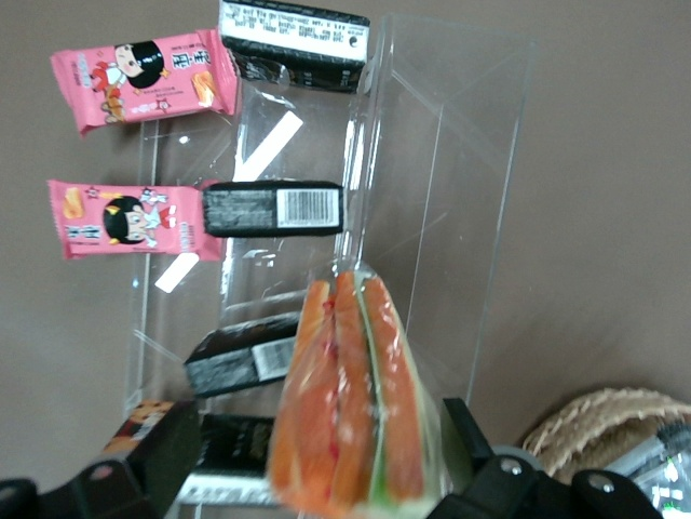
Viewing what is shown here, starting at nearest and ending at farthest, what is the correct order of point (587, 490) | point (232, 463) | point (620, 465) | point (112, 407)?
point (587, 490) < point (232, 463) < point (620, 465) < point (112, 407)

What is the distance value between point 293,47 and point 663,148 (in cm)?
34.9

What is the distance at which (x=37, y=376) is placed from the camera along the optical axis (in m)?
0.367

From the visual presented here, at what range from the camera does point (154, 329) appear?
367mm

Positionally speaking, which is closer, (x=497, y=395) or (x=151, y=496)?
(x=151, y=496)

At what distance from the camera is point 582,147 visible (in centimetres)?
36.5

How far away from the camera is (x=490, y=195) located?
36.6cm

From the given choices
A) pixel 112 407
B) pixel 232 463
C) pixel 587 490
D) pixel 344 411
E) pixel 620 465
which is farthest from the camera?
pixel 112 407

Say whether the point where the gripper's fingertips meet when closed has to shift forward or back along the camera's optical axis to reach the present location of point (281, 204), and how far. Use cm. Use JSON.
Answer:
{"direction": "forward", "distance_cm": 6.4}

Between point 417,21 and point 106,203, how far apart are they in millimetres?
281

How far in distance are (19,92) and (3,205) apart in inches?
3.70

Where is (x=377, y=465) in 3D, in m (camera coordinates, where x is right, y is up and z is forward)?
(0.008, -0.062, 0.125)

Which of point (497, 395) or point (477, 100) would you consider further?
point (497, 395)

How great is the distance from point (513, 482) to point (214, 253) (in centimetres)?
26.4

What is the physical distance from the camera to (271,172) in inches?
13.86

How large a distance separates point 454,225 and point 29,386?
1.328 feet

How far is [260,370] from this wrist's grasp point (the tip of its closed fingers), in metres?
0.085

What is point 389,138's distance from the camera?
35.5cm

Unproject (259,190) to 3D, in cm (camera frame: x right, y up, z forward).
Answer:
(-4.7, 3.6, 21.8)

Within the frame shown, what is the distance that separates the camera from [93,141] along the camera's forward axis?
1.121ft

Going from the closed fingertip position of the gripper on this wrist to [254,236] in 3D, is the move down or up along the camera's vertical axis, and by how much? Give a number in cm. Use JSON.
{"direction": "up", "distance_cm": 6.6}

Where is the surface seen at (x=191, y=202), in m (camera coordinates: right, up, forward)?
(-0.111, 0.040, 0.290)

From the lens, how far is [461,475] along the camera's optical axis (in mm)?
113

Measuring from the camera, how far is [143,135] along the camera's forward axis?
342 millimetres

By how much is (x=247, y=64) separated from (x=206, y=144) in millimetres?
139

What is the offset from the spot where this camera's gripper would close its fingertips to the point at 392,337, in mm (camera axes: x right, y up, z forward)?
(26, 23, 7)

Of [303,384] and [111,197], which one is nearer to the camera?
[303,384]
